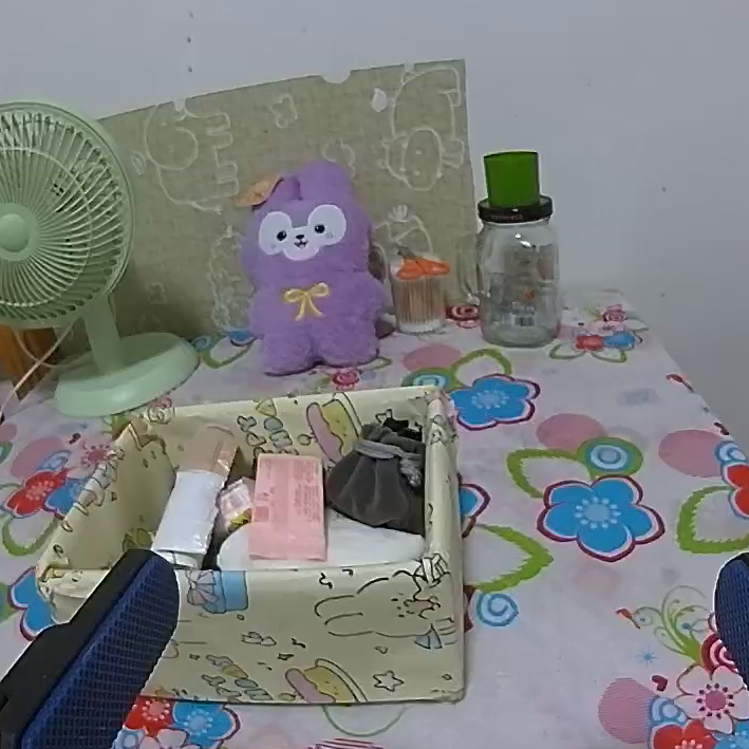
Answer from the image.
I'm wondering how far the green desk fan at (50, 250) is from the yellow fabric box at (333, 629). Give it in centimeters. Around 42.8 cm.
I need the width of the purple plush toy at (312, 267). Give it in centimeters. Approximately 12.8 cm.
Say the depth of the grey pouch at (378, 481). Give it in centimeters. I'd say 34.5 cm.
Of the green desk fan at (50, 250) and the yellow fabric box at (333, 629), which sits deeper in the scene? The green desk fan is farther.
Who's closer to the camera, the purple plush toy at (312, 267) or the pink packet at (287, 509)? The pink packet is closest.
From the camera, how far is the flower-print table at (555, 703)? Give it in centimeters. The depth is 28.3 cm.
